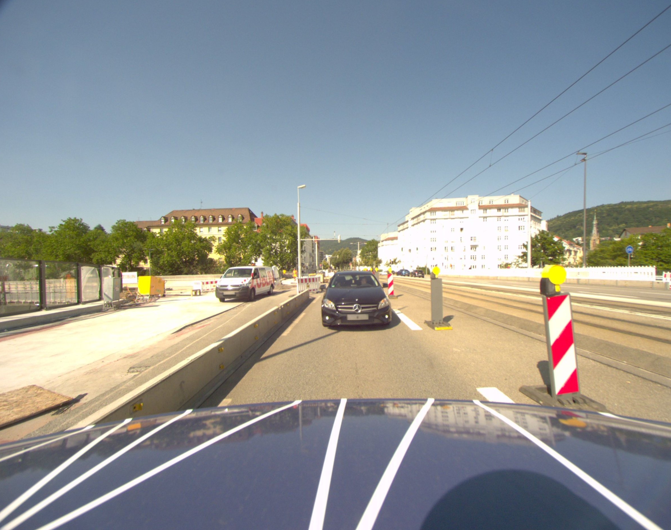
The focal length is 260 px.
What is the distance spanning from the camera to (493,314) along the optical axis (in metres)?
7.37

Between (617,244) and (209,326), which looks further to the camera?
(617,244)

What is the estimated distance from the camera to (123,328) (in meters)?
8.48

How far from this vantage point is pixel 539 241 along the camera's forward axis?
2239 inches

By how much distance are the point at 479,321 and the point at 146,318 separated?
11657 millimetres

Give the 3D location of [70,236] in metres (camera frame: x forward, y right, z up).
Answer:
(70.29, -69.17, 7.38)

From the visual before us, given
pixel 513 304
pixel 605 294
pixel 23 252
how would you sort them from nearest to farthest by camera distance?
pixel 513 304, pixel 605 294, pixel 23 252

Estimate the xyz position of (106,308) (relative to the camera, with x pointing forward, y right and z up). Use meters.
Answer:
(11.47, -9.83, -1.90)

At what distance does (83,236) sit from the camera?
235 ft

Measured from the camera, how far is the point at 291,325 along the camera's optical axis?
775 cm

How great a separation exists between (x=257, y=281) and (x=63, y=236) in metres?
88.5

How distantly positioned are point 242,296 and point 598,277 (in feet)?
85.4

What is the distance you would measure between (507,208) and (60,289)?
308ft

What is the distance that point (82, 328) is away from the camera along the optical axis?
8.43 metres

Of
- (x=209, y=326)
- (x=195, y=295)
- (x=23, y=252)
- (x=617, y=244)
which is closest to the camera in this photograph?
(x=209, y=326)

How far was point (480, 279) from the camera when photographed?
120 ft

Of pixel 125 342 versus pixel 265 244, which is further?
pixel 265 244

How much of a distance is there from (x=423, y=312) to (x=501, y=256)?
265ft

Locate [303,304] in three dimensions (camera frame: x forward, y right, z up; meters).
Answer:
(10.92, -1.32, -1.69)

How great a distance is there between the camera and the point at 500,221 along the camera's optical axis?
74.9m

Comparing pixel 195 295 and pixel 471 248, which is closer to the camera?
pixel 195 295

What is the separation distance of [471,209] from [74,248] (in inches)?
4321

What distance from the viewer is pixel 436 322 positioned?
6153mm
